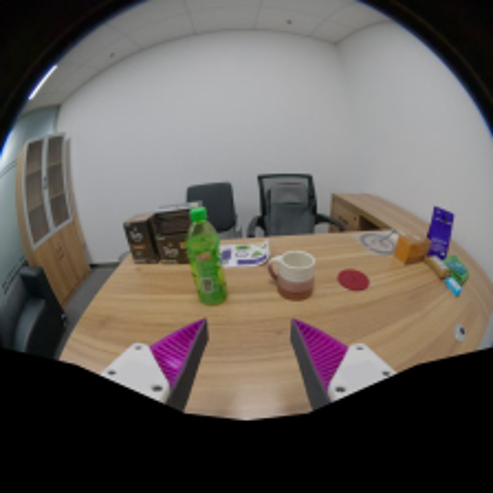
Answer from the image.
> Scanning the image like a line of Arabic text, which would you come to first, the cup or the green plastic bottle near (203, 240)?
the cup
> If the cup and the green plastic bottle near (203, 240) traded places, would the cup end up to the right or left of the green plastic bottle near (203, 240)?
left
